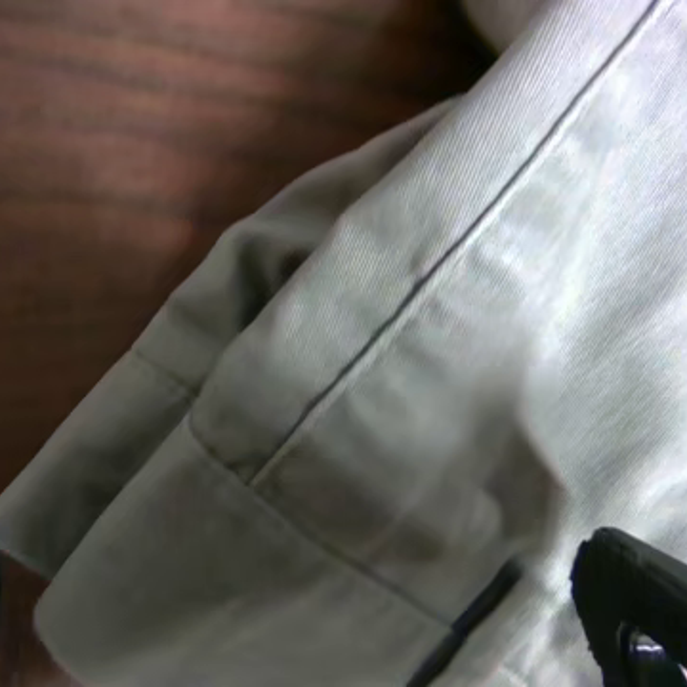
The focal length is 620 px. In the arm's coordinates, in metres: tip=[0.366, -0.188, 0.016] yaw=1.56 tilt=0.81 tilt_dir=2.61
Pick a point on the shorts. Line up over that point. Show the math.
Shorts: pixel (535, 287)
Where the gripper would land: (283, 563)
Error right in the image ≈ 0.019 m
Error up in the image ≈ 0.037 m
Image right, in the arm's axes = (cos(yaw), sin(yaw)) = (cos(1.56), sin(1.56)) = (0.011, 1.000)
Image up, in the arm's axes = (-sin(yaw), cos(yaw)) = (-1.000, 0.011)
Move = error right × image right + error up × image up = 0.019 × (0.011, 1.000) + 0.037 × (-1.000, 0.011) = (-0.037, 0.019) m
New position = tip + move = (0.366, -0.188) + (-0.037, 0.019) = (0.329, -0.169) m
Distance to move = √((-0.037)² + 0.019²) = 0.042 m
Lined up before moving (within 0.02 m)? 0.042 ≥ 0.02, so no
